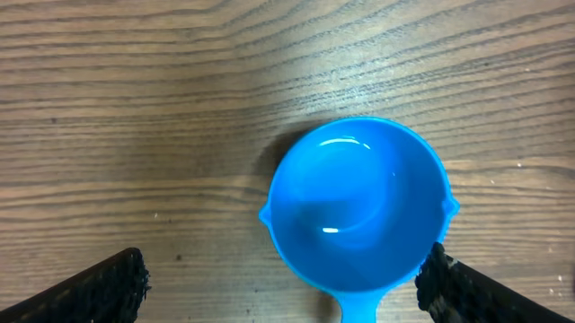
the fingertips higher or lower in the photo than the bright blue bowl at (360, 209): Lower.
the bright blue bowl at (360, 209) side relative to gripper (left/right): Right.
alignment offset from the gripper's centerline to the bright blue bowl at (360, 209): Right 0.05 m, down 0.03 m.
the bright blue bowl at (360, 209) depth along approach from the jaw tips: 0.08 m.
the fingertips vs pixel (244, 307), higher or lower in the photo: Higher.
